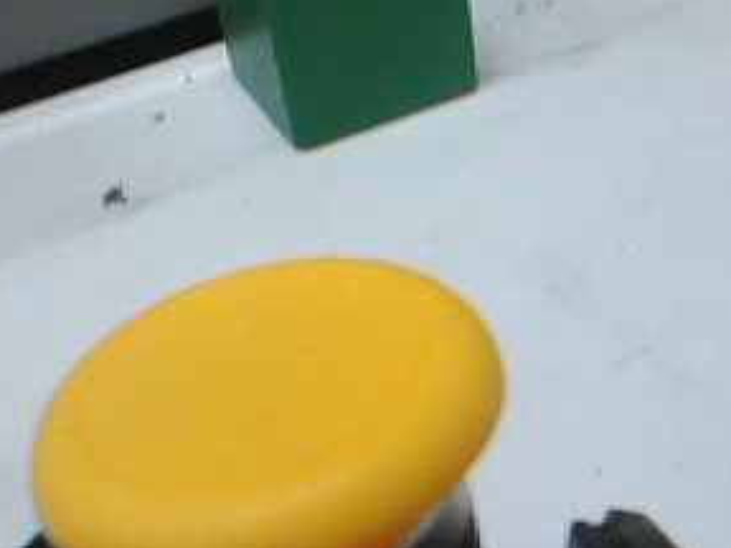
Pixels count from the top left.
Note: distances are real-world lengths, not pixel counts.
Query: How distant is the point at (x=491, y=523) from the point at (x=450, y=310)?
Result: 9.7cm.
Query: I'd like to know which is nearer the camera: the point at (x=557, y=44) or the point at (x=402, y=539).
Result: The point at (x=402, y=539).
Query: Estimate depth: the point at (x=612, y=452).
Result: 20.6cm.
